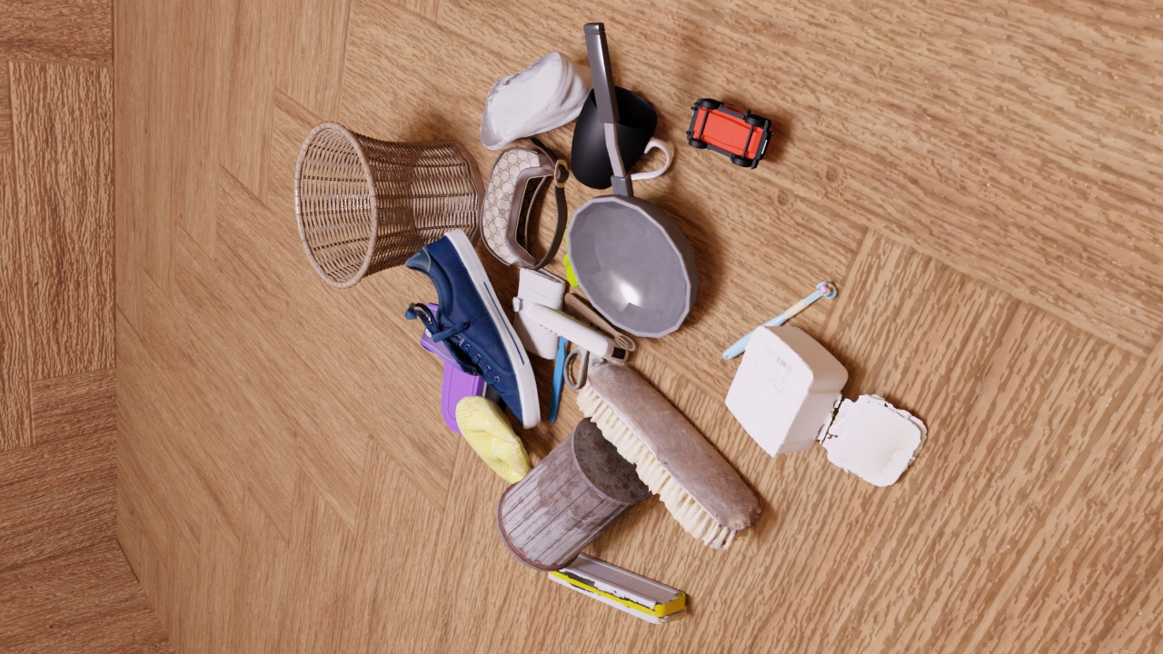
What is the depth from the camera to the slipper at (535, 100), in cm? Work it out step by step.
Opposite edges: (480, 127), (588, 73)
Physical size across the view ≈ 15.2 cm
Size in pixels = √((588 − 480)² + (127 − 73)²) = 121 px
Focal length ≈ 830 px
Distance from the camera = focal length × physical size ÷ size in pixels = 830 × 15.2 ÷ 121 = 104.3 cm
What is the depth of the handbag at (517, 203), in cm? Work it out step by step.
Opposite edges: (528, 138), (528, 269)
Physical size across the view ≈ 17.1 cm
Size in pixels = 269 − 138 = 131 px
Distance from the camera = focal length × physical size ÷ size in pixels = 830 × 17.1 ÷ 131 = 108.3 cm
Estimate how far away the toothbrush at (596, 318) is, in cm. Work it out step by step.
Opposite edges: (565, 295), (634, 350)
Physical size across the view ≈ 11.1 cm
Size in pixels = √((634 − 565)² + (350 − 295)²) = 88 px
Distance from the camera = focal length × physical size ÷ size in pixels = 830 × 11.1 ÷ 88 = 104.7 cm
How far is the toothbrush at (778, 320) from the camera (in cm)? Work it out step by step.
Opposite edges: (722, 354), (835, 285)
Physical size across the view ≈ 13.8 cm
Size in pixels = √((835 − 722)² + (354 − 285)²) = 132 px
Distance from the camera = focal length × physical size ÷ size in pixels = 830 × 13.8 ÷ 132 = 86.8 cm
